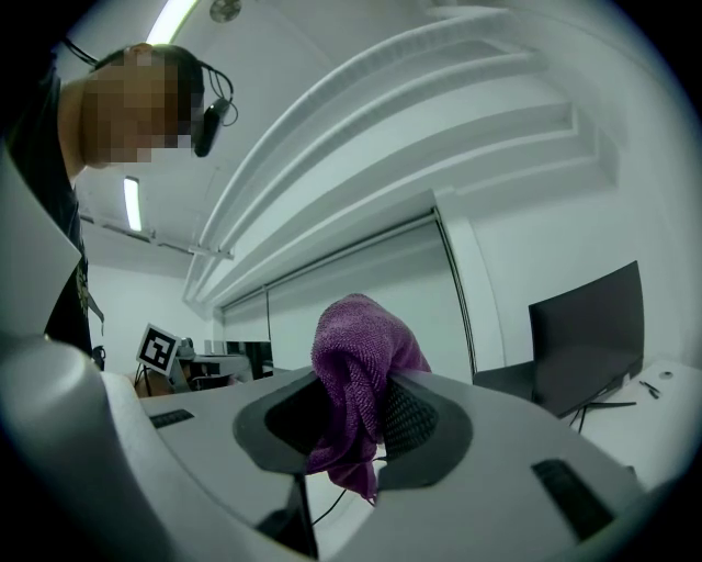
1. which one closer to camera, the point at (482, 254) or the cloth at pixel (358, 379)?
the cloth at pixel (358, 379)
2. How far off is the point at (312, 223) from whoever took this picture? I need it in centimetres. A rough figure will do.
114 cm
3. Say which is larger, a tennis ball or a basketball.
A basketball
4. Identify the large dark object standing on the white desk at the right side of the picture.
A computer monitor
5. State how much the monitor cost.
I can't tell the monitor's price from a photo.
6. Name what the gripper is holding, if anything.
A purple cloth
